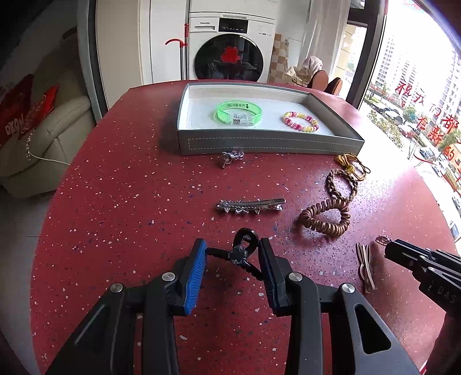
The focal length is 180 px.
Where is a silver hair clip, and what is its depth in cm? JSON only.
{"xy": [236, 206], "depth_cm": 16.3}
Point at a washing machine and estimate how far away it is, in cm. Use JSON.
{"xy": [229, 46], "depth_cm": 88.9}
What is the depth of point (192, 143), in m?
0.197
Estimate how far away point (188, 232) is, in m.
0.149
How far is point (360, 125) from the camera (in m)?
0.370
